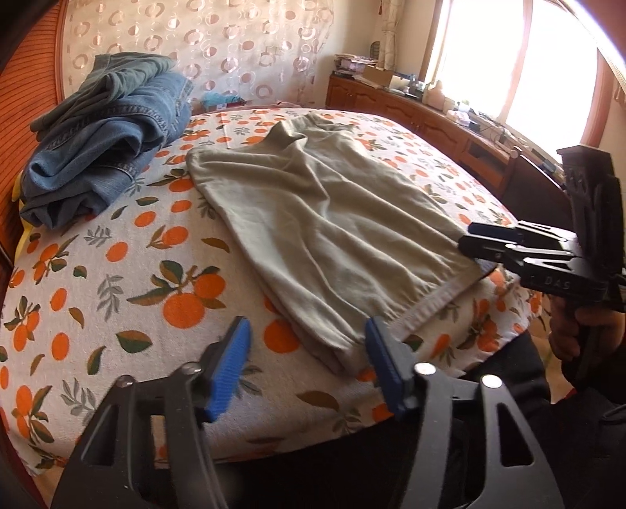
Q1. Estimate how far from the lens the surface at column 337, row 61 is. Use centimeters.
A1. 165.2 cm

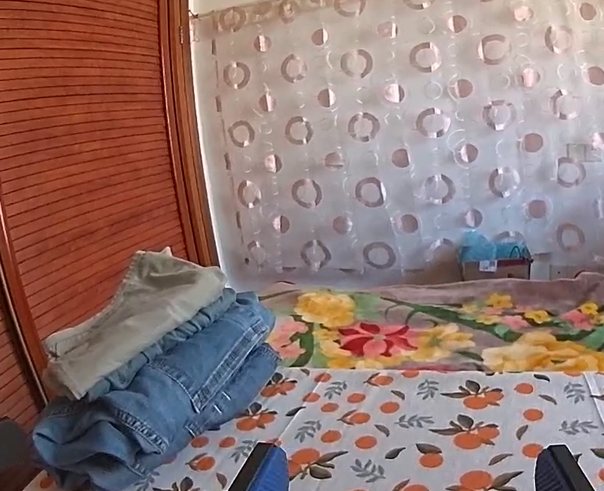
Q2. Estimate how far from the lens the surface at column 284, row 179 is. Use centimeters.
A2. 229.4 cm

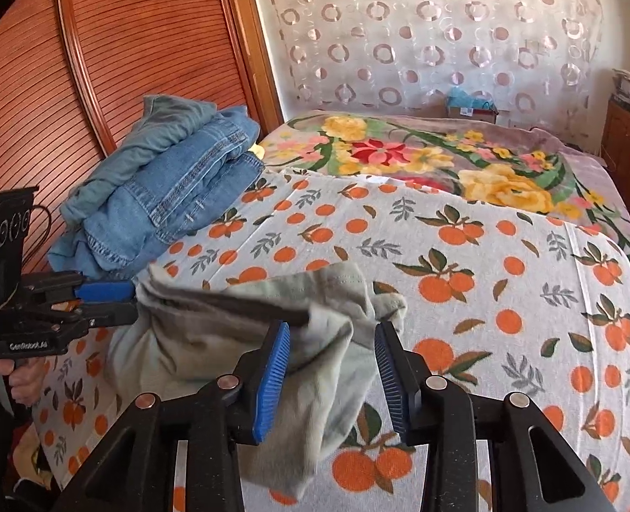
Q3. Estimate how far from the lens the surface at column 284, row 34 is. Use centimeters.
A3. 158.1 cm

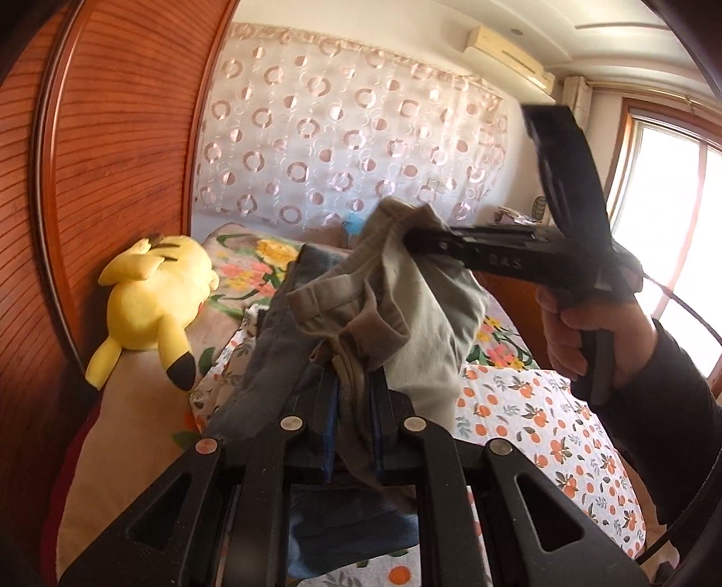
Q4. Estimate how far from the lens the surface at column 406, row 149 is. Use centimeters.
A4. 170.6 cm

